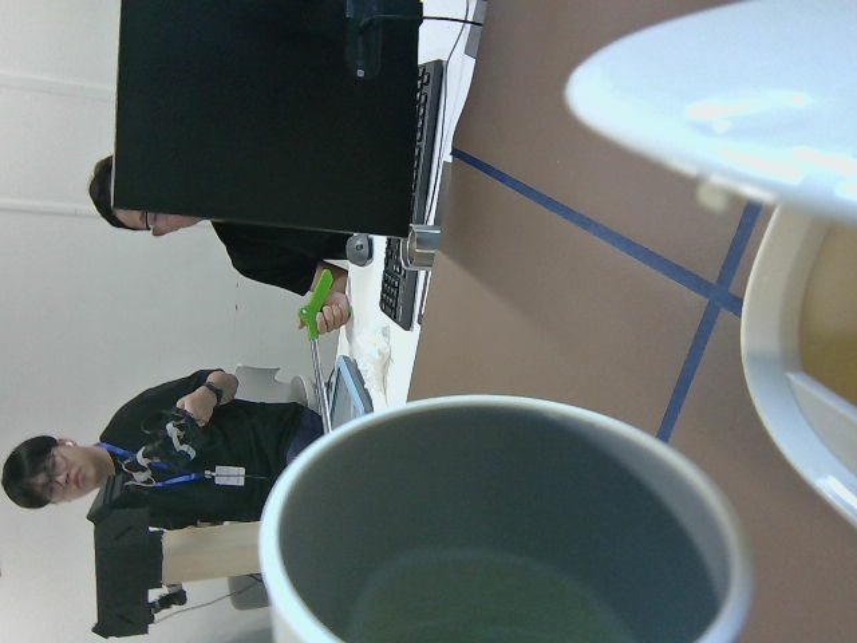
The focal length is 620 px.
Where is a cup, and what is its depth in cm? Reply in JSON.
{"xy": [498, 519], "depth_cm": 15.5}
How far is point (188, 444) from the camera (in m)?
1.656
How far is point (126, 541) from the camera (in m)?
1.471
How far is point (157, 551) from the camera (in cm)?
153.0
